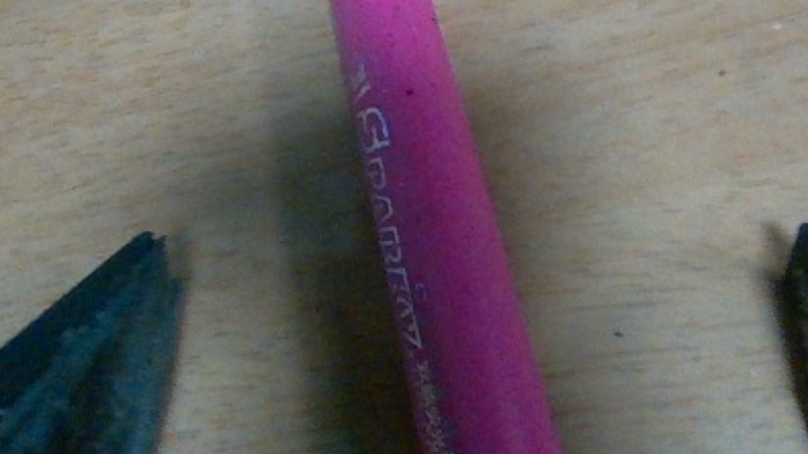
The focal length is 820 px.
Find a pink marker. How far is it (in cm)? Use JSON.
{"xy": [420, 217], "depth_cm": 10.1}
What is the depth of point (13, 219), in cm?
12.1
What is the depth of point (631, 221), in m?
0.11
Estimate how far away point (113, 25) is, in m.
0.14
